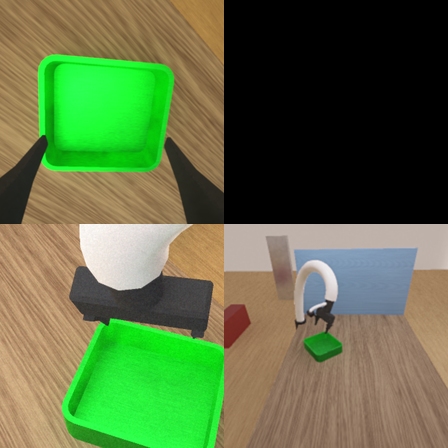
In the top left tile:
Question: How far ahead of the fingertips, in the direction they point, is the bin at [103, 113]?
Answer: Moving straight along its axis, the tool tip reaches the level of the bin at [103, 113] after 13.5 centimetres.

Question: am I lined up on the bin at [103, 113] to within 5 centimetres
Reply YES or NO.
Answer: NO

